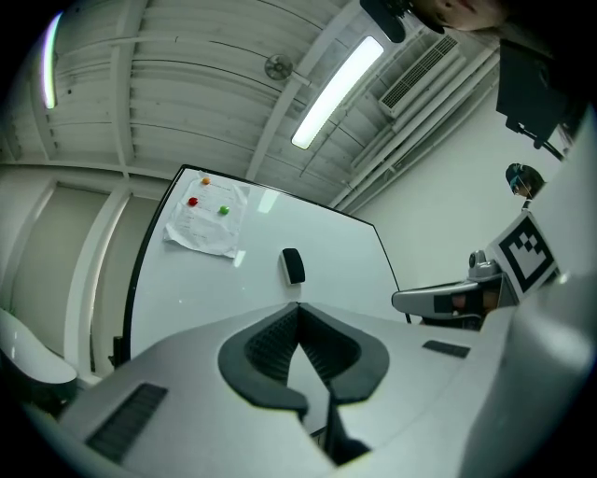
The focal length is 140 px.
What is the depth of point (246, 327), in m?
0.067
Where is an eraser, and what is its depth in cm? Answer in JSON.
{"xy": [292, 266], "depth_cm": 41.9}
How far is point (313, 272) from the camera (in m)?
0.493
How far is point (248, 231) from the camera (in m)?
0.438
